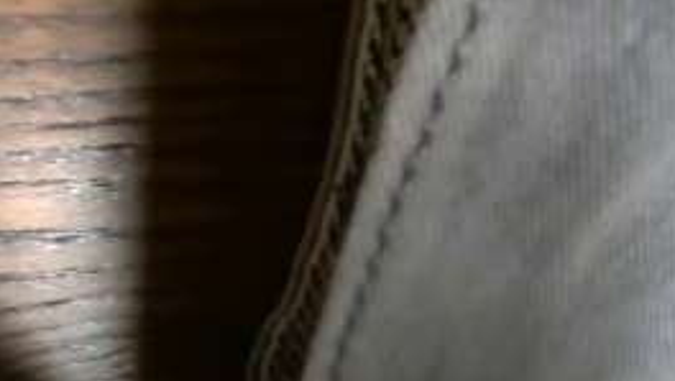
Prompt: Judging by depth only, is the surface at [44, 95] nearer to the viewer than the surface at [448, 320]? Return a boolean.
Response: True

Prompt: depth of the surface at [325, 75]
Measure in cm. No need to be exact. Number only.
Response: 8

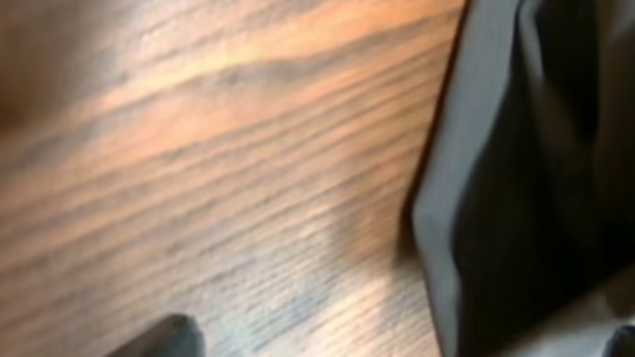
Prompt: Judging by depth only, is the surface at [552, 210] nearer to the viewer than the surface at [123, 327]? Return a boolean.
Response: False

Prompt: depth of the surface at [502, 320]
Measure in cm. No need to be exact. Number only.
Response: 20

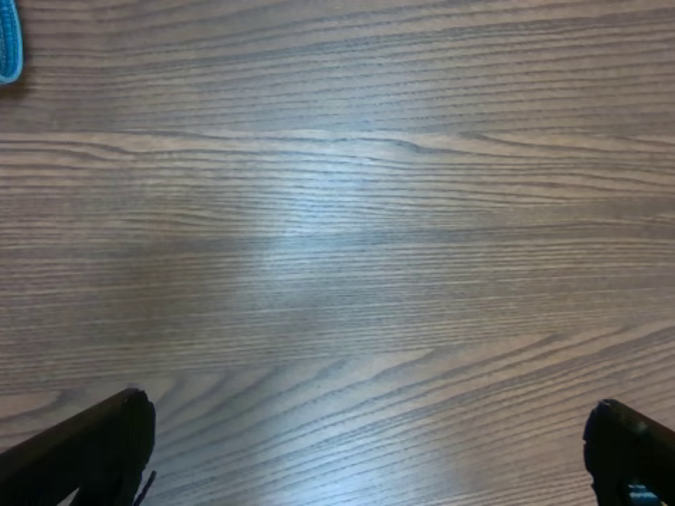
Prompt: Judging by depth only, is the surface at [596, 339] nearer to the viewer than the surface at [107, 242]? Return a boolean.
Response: False

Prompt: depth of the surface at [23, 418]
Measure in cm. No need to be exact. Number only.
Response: 30

